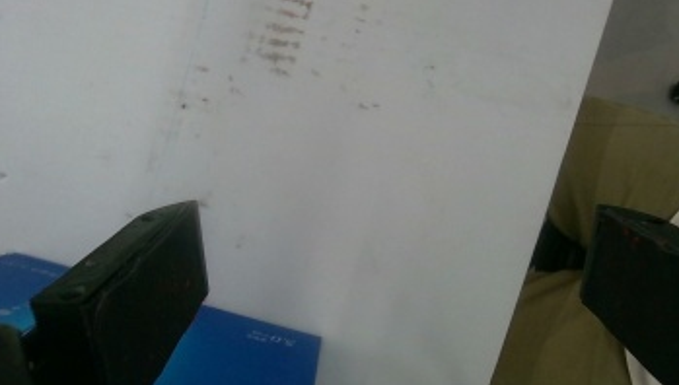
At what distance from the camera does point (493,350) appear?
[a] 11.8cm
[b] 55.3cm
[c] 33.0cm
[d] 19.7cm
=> [c]
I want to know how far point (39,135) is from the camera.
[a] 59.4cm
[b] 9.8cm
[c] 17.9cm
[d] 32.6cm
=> [d]
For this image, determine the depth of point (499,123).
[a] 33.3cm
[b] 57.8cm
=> [a]
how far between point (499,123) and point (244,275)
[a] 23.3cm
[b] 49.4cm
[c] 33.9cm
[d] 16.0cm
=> [a]
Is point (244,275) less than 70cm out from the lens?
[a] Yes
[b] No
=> [a]
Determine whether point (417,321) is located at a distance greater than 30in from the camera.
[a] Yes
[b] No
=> [b]
